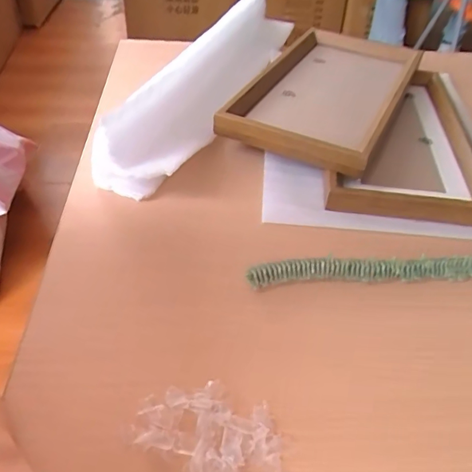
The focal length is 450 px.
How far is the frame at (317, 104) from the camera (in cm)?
49.7
